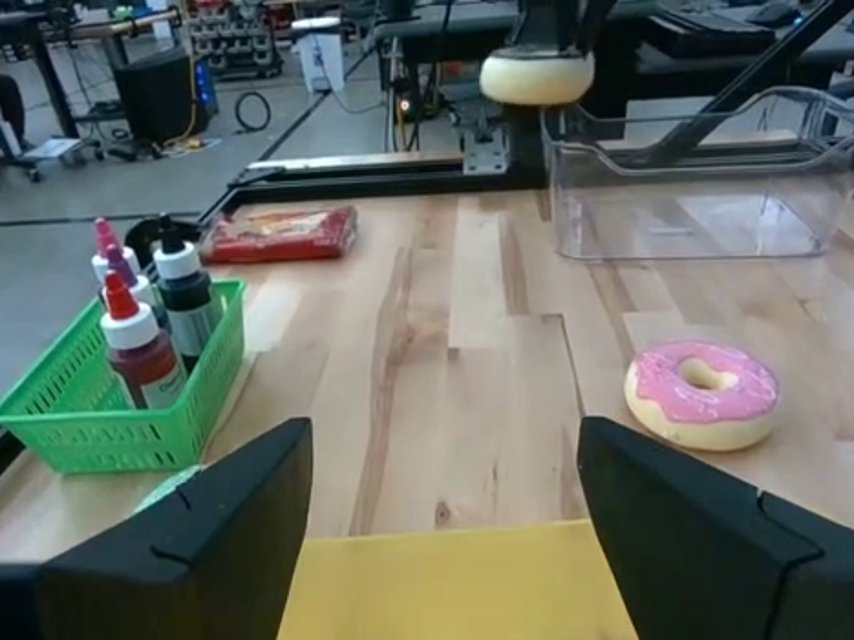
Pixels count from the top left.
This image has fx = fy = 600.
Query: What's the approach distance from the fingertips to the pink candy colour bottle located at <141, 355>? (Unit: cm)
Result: 20.1
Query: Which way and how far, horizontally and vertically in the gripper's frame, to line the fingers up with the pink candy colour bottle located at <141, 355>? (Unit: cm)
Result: 14.9 left, then 6.5 down
